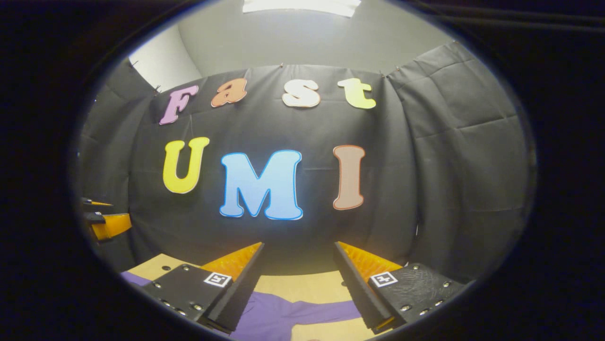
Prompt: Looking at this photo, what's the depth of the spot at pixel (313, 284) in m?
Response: 0.505 metres

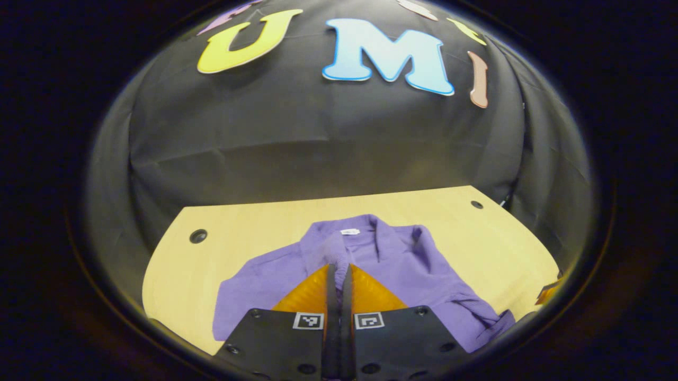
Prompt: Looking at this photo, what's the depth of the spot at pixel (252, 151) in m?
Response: 0.414 metres

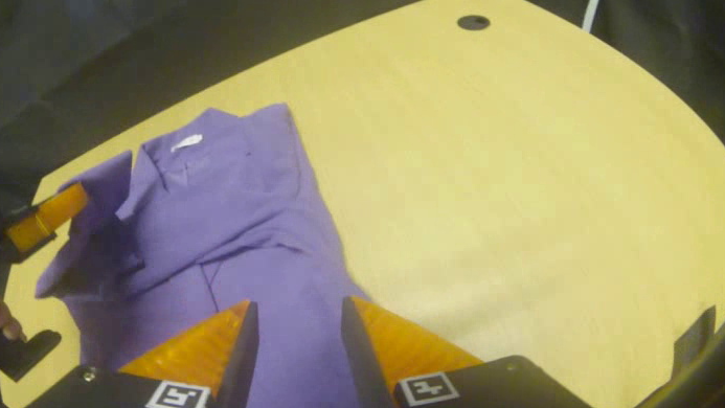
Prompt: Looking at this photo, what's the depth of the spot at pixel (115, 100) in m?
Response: 0.497 metres

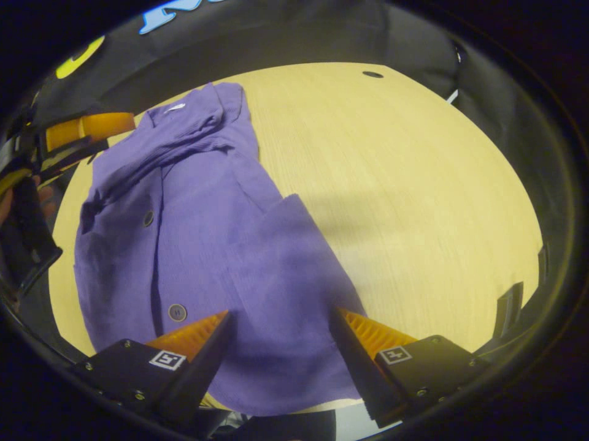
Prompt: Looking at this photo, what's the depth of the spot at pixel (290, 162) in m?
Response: 0.202 metres

